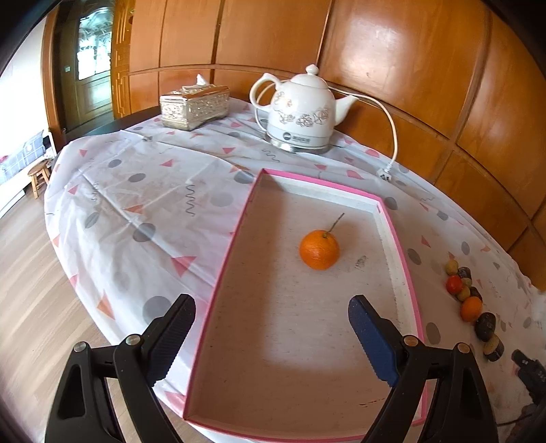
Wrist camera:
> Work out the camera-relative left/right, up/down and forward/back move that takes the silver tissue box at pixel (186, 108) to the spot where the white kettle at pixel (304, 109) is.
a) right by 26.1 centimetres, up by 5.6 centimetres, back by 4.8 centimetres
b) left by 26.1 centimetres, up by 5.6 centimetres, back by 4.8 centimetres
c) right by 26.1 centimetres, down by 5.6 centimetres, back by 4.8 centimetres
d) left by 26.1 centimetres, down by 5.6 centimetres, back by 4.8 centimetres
c)
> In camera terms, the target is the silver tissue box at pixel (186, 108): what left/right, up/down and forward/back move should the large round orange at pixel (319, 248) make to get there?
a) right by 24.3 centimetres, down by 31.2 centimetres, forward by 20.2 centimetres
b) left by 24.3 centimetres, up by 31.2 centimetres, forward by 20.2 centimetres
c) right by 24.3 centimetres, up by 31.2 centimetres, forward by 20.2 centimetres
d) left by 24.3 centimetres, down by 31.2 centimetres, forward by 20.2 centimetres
b)
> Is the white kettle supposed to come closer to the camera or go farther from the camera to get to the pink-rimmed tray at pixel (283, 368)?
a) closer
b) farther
a)
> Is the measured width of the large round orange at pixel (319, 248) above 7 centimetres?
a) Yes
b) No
b)
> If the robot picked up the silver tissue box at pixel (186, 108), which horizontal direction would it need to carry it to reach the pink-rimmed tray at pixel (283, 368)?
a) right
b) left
a)
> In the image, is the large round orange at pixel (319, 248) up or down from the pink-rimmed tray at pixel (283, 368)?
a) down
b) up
b)
